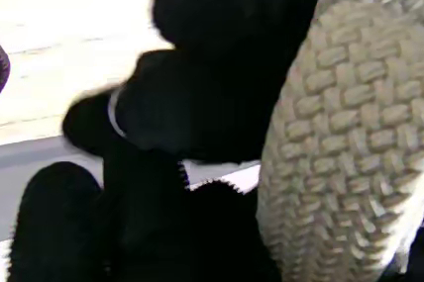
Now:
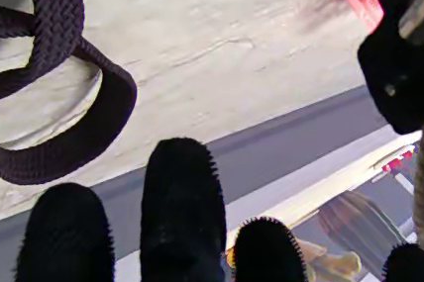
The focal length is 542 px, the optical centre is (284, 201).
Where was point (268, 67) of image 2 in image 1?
hidden
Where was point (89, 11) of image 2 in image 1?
out of view
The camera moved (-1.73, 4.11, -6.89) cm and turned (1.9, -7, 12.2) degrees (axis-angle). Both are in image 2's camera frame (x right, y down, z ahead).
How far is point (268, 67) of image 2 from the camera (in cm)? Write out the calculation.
Same point in image 1: hidden, so can't triangulate
Estimated depth: about 58.4 cm
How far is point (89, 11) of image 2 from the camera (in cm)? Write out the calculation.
Same point in image 1: out of view, so can't triangulate
Estimated depth: about 29.9 cm
